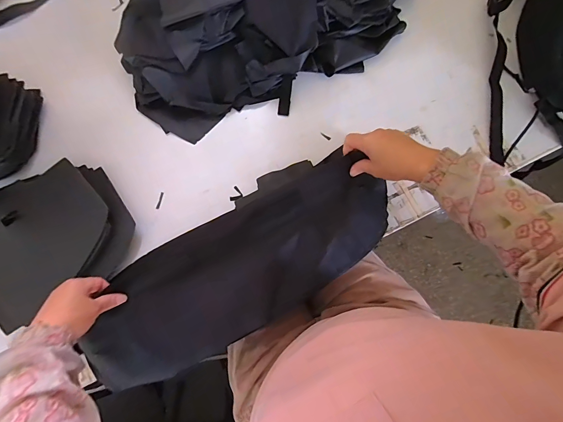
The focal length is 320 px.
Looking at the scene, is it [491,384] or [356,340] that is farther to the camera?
[356,340]

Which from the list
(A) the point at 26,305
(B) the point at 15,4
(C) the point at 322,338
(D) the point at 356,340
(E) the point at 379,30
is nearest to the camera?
(D) the point at 356,340

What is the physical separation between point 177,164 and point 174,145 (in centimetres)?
3.5

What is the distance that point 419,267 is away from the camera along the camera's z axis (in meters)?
1.235

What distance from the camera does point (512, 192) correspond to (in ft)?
1.174

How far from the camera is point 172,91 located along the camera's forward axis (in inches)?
21.97

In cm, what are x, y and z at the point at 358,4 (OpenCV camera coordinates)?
(13.6, -36.2, 55.2)

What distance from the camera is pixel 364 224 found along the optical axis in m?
0.520

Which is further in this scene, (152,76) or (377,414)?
(152,76)

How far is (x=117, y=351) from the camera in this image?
496 mm

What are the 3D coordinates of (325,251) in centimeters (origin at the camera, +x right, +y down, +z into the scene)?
(7.1, 6.5, 50.2)

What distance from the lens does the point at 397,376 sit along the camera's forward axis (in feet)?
0.901

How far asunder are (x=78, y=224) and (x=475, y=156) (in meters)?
0.591

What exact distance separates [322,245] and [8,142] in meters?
0.547

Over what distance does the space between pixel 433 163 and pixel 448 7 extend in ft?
1.358

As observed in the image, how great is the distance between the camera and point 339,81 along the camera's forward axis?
23.25 inches

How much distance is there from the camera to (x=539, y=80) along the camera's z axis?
20.96 inches

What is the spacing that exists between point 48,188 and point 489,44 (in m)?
0.819

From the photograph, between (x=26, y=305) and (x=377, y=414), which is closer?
(x=377, y=414)

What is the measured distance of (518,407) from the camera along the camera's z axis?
0.207m

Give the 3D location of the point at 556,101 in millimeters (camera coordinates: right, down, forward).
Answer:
(480, -190, 528)

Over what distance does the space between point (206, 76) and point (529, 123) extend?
0.576 meters

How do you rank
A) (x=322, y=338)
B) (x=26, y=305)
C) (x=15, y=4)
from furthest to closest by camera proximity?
(x=15, y=4)
(x=26, y=305)
(x=322, y=338)
